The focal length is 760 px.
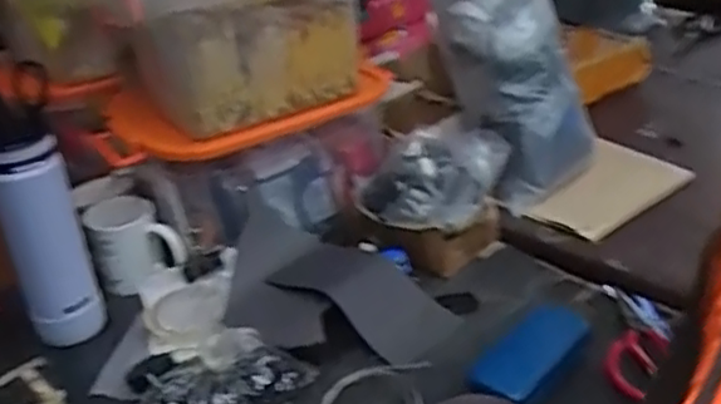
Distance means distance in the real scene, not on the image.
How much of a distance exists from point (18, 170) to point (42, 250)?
0.514 feet

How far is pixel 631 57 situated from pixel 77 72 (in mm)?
863

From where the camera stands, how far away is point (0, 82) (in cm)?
106.2

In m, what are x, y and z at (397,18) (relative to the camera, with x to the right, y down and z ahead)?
(0.063, -0.314, 1.301)

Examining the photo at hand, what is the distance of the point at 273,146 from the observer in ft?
2.97

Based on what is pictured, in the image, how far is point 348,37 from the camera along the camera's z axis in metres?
0.93

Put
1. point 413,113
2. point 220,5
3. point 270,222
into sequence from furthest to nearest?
point 413,113 > point 270,222 > point 220,5

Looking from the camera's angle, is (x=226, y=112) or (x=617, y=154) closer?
(x=226, y=112)

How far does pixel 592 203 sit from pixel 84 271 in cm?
67.3

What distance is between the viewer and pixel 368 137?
1011mm

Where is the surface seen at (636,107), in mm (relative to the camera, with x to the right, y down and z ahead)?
(441, -152, 1219)

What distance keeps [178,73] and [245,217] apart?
7.12 inches

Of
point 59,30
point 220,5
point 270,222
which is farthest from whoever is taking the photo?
point 59,30

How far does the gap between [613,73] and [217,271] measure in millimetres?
745

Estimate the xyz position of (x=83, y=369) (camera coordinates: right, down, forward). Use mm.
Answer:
(-308, 187, 849)

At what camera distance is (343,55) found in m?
0.89

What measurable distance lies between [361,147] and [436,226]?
18.5 centimetres

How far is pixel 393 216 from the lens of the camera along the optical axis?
35.24 inches

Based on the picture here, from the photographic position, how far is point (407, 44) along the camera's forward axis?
1.35m

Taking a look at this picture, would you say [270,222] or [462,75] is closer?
[270,222]

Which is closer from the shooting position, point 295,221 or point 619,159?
point 295,221

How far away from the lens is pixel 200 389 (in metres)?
0.71

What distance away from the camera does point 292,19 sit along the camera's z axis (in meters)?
0.86
